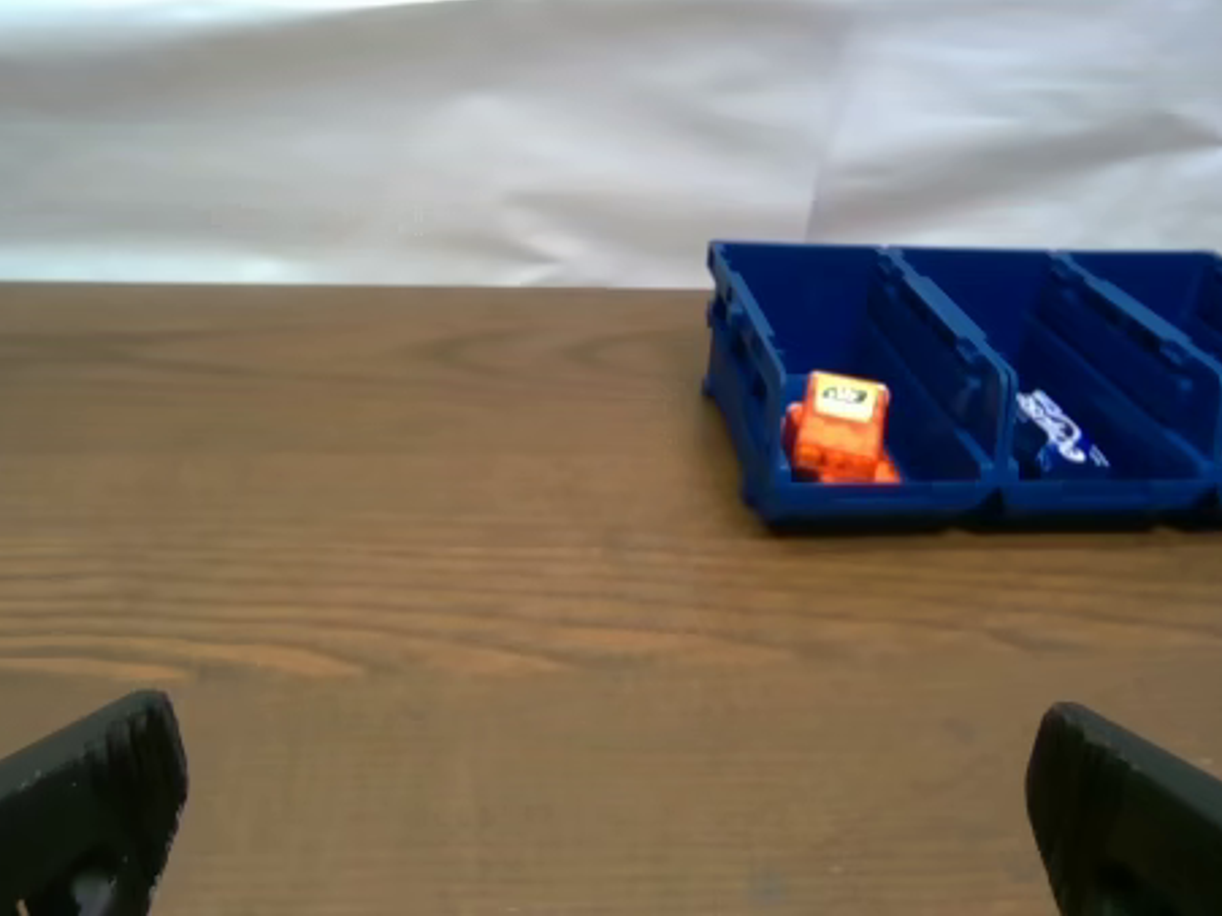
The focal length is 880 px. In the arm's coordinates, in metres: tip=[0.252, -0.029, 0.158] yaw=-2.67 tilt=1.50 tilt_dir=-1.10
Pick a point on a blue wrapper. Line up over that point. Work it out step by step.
Blue wrapper: at (1055, 451)
Where the gripper would land: below the image
Offset right in the image: about 0.204 m
Offset up in the image: about 0.289 m
Image right, in the arm's axes = (cos(yaw), sin(yaw)) = (cos(-2.67), sin(-2.67)) = (-0.891, -0.454)
Image up, in the arm's axes = (-sin(yaw), cos(yaw)) = (0.454, -0.891)
Move = offset right * image right + offset up * image up = 0.204 * (-0.891, -0.454) + 0.289 * (0.454, -0.891) = (-0.051, -0.350) m
Target = tip + move = (0.252, -0.029) + (-0.051, -0.350) = (0.201, -0.379) m
Length of the move = sqrt((-0.051)^2 + (-0.350)^2) = 0.354 m
Lined up to begin with (within 0.02 m)? 0.354 >= 0.02, so no
